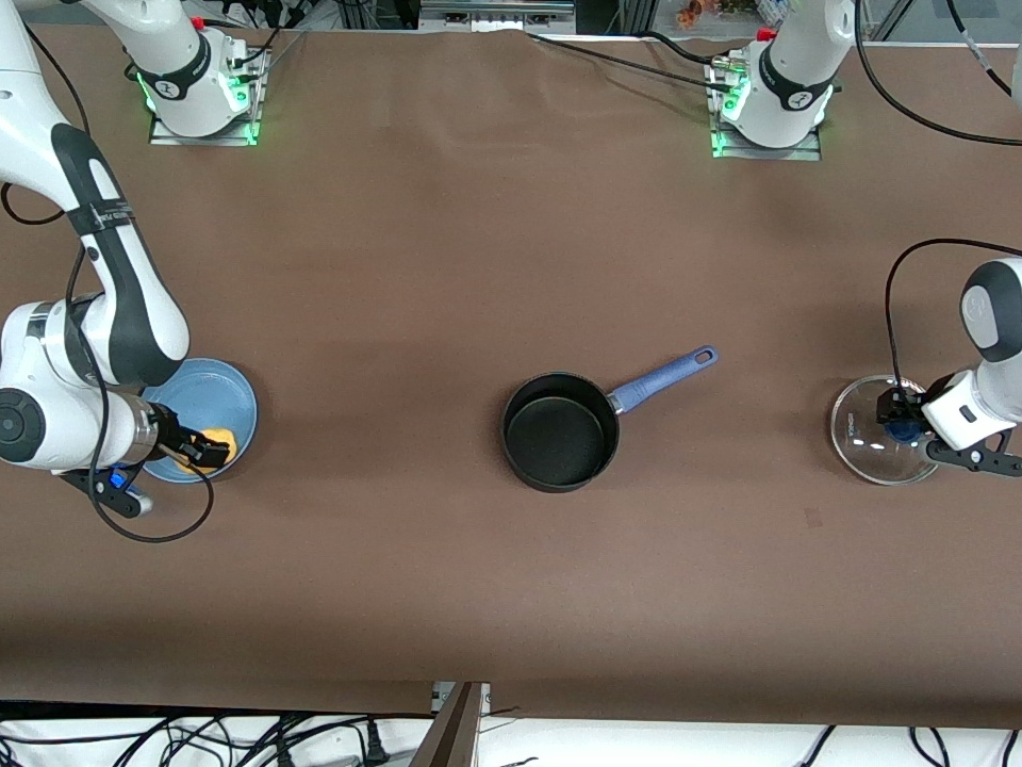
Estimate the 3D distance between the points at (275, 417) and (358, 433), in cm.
13.4
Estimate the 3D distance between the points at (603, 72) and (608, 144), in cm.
15.6
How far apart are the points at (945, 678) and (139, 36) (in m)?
1.502
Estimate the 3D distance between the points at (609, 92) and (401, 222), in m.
0.464
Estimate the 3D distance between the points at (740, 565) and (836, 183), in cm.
70.0
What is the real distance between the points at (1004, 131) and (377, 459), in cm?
127.0
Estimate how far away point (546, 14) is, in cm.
218.3
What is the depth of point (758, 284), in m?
1.167
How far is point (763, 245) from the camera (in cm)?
118.5
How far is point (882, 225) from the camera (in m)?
1.202
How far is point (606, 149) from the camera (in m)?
1.251
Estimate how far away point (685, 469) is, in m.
1.064
